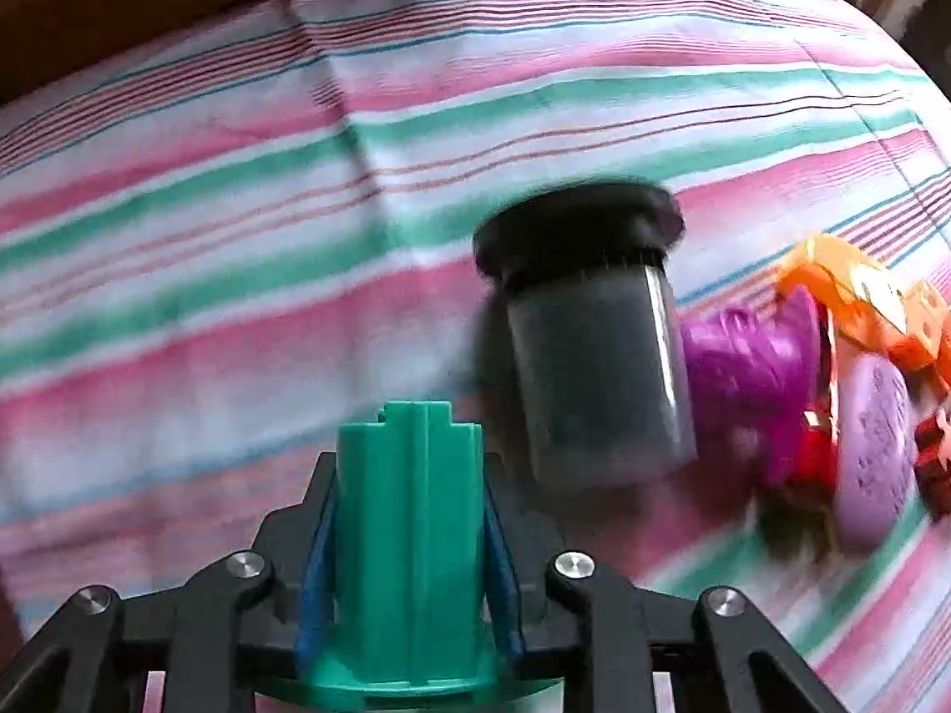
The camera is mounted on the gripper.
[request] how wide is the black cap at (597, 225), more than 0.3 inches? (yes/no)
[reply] Yes.
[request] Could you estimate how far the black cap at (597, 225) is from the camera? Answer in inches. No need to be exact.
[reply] 4 inches.
